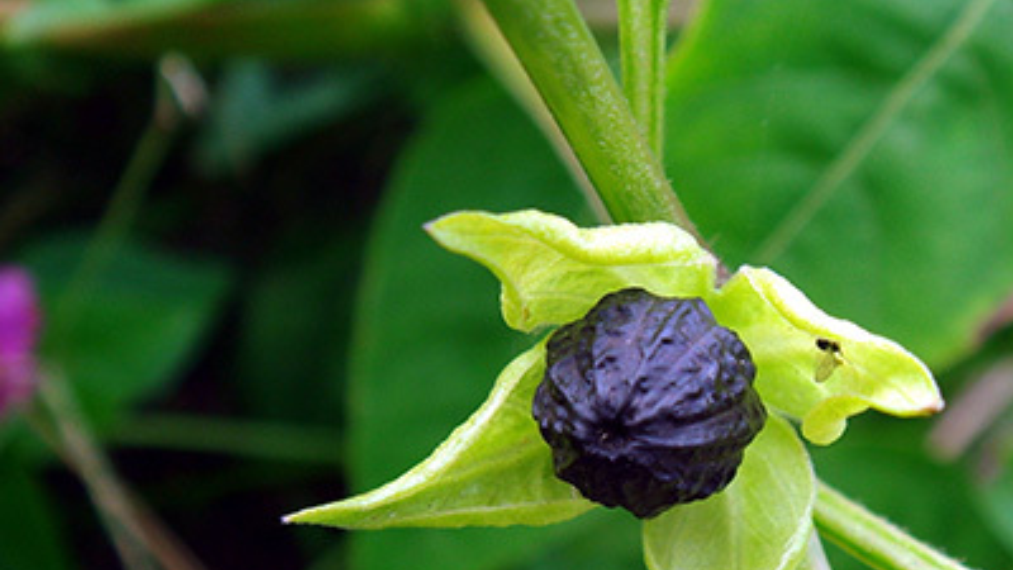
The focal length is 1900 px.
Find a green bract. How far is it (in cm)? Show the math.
Pixel: (685, 538)
Endpoints: (289, 518), (933, 411)
Size in pixels = √((933 − 289)² + (518 − 411)²) = 653 px
True size ≈ 2.3 cm
Distance from the camera = focal length × true size / size in pixels = 1900 × 2.3 / 653 = 6.7 cm
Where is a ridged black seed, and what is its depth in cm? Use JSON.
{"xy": [647, 401], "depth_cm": 6.6}
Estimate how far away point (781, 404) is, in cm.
7.1
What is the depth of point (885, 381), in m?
0.07
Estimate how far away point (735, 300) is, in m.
0.07
